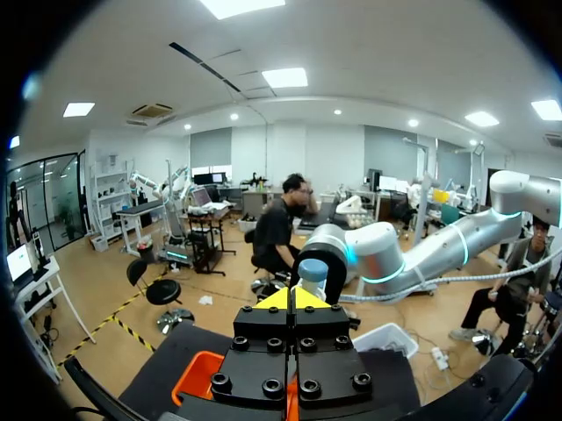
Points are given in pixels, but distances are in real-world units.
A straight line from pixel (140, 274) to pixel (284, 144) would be 434.2cm long.
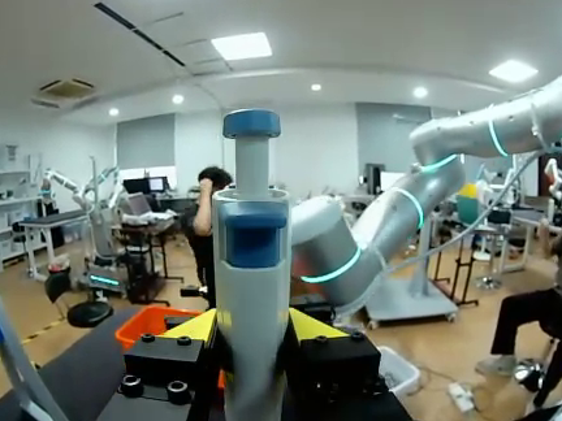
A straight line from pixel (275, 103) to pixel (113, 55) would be 330.6cm long.
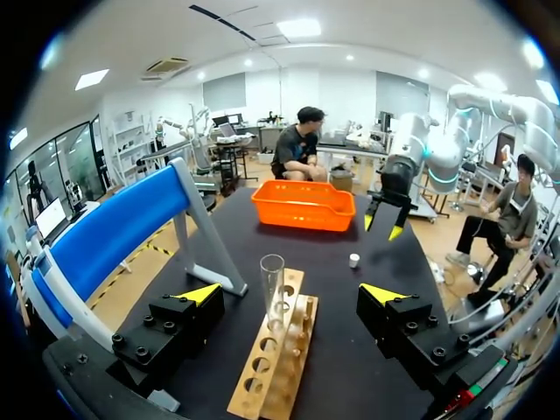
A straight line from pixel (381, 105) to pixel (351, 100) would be 89.4cm long.
